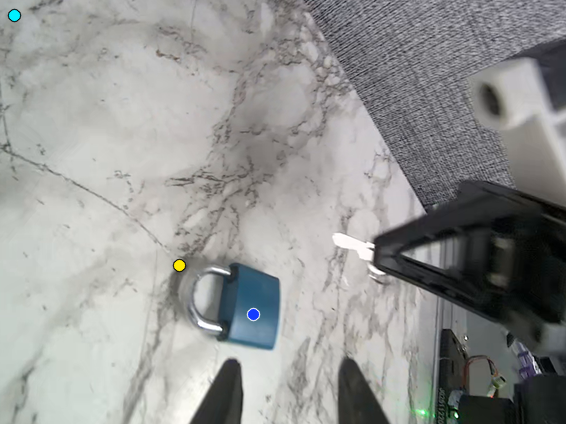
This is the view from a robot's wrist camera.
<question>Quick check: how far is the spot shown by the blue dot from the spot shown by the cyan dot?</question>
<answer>The distance is about 7.8 inches.</answer>
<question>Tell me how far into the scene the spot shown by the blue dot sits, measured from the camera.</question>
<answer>About 8.9 inches from the camera.</answer>
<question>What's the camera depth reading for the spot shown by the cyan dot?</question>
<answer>Depth: 6.7 inches.</answer>
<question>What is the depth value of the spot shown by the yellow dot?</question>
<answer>8.3 inches.</answer>
